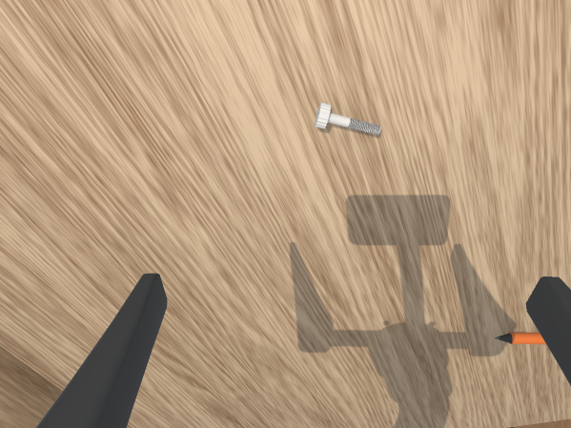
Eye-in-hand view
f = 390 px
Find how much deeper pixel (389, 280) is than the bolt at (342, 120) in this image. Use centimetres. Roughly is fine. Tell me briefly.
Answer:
9cm.
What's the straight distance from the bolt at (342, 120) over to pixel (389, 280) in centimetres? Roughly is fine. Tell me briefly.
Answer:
I'd say 15cm.
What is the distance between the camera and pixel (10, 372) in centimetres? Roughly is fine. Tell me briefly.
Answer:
It's roughly 41cm from the lens.
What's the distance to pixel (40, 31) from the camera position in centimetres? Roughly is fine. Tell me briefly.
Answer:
Roughly 22cm from the viewpoint.
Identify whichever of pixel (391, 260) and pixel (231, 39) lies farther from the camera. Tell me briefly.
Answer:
Pixel (391, 260) is more distant.
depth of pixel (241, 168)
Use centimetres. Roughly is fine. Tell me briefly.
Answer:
Roughly 26cm.
